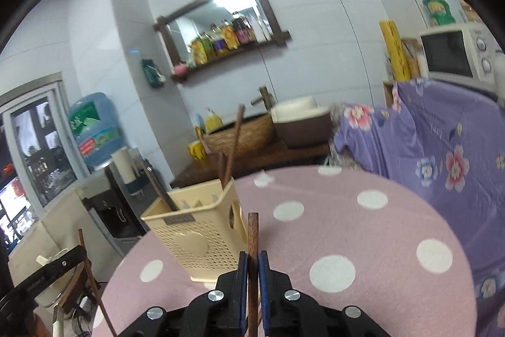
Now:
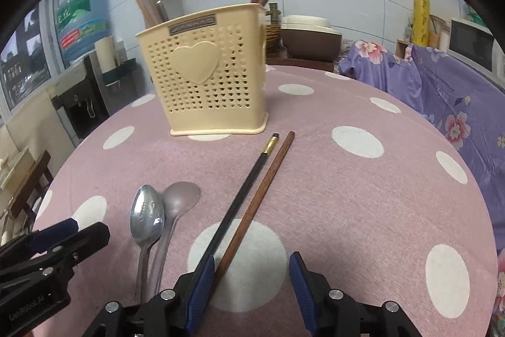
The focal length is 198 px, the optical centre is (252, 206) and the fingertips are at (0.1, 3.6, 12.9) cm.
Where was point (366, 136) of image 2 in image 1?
[341, 264]
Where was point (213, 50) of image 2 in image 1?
[201, 238]
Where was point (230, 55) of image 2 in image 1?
[213, 240]
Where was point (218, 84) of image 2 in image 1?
[213, 256]
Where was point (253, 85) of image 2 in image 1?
[237, 256]
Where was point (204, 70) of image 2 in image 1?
[201, 249]
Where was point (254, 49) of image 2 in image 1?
[228, 233]
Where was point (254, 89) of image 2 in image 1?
[238, 258]
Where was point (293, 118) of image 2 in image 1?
[281, 258]
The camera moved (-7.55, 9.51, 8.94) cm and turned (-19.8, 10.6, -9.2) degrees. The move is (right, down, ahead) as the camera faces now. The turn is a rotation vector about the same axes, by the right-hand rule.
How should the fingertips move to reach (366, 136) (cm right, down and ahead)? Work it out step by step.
Same point in image 1: (341, 264)
Lens distortion: too large to triangulate
Depth ≈ 21.7 cm
Right of the camera ≈ 15.0 cm
Down from the camera ≈ -9.2 cm
From the fingertips = (right, down, depth) - fingertips = (15.0, -9.2, 21.7) - (0.1, 3.6, 12.9) = (14.9, -12.8, 8.8) cm
Between the fingers? no
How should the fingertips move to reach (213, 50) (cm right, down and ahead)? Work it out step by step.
Same point in image 1: (201, 238)
Lens distortion: too large to triangulate
Depth ≈ 14.8 cm
Right of the camera ≈ -3.8 cm
Down from the camera ≈ -15.5 cm
From the fingertips = (right, down, depth) - fingertips = (-3.8, -15.5, 14.8) - (0.1, 3.6, 12.9) = (-3.9, -19.1, 1.9) cm
Between the fingers? no
